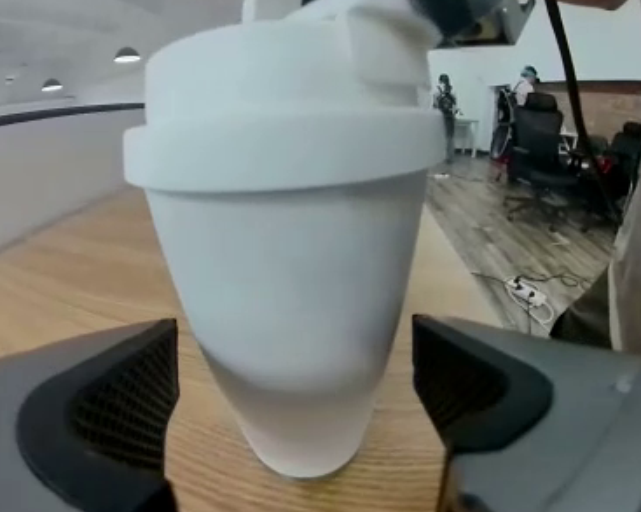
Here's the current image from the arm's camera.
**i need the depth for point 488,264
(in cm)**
Approx. 162.9 cm.

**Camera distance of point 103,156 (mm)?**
Approx. 566 mm.

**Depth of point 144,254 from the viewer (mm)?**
Approx. 350 mm.

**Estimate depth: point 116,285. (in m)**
Approx. 0.284 m.

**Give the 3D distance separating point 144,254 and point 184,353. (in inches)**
Approx. 8.5 in.

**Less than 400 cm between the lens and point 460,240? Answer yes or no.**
Yes.

